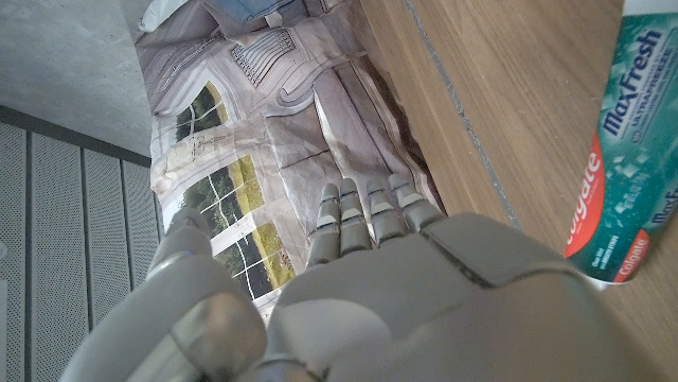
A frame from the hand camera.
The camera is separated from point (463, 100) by 13.1 in.
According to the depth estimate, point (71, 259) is 41.2 in from the camera.
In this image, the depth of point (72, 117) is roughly 44.7 in.
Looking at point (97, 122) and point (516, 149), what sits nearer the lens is point (516, 149).
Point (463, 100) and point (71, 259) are 61.6 in apart.
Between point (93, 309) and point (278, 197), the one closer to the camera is point (278, 197).
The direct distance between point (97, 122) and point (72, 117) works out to 3.4 in.
